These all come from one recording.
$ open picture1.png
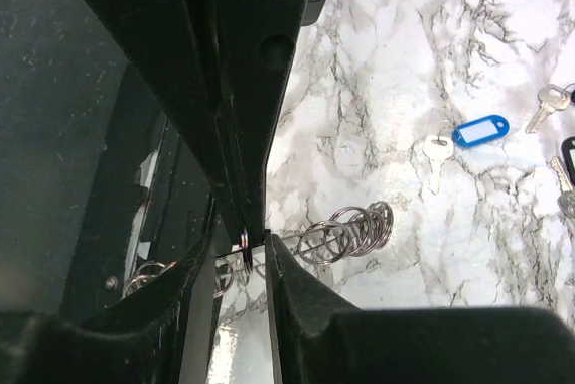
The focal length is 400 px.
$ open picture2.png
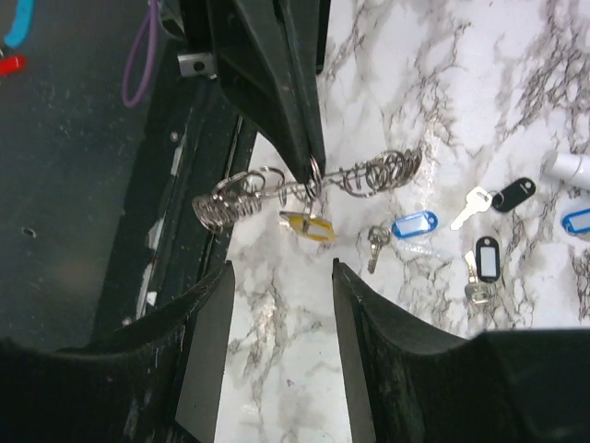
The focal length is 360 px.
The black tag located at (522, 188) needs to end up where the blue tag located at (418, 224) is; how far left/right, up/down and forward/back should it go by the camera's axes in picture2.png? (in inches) left: 4.1, down: 1.4 and forward: 0.6
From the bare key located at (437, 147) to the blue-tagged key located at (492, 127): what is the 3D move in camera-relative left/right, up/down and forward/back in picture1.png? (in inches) right: 1.9, up: 0.7 and back: 0.2
